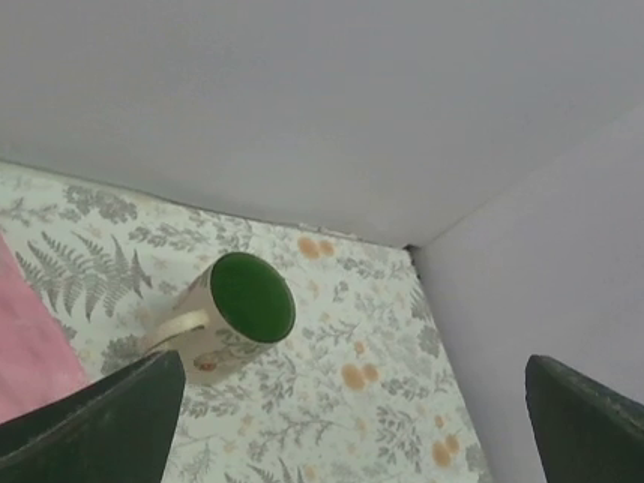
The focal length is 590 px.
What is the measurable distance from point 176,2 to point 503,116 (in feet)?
1.54

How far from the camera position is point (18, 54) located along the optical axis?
1.744ft

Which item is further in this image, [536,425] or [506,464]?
[506,464]

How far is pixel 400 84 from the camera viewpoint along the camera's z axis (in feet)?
2.29

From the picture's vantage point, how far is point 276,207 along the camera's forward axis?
0.84 metres

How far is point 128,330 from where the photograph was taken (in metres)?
0.60

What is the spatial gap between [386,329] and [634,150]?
45.2 cm

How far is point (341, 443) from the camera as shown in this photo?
0.70 m

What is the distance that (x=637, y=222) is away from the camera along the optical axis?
82.9 cm

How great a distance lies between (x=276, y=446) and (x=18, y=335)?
28.5 cm

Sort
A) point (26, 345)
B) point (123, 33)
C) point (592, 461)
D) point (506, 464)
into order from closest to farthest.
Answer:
point (592, 461) → point (26, 345) → point (123, 33) → point (506, 464)

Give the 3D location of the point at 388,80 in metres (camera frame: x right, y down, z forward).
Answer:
(0.076, -0.183, 0.685)

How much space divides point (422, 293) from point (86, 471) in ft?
3.11

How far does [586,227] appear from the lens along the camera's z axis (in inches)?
34.72

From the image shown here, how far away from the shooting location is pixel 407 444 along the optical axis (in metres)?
0.78

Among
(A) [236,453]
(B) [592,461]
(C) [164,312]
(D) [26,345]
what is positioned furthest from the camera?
(C) [164,312]

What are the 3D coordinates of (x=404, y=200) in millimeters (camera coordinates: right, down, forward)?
(130, -64, 927)

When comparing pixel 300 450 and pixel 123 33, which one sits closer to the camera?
pixel 123 33

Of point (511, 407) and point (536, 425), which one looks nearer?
point (536, 425)

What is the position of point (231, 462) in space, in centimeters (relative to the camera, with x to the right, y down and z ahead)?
(-9.2, 22.6, 59.1)

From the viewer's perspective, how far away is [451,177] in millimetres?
908

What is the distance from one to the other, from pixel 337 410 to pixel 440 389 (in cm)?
24.1

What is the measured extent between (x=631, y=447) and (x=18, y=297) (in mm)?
544
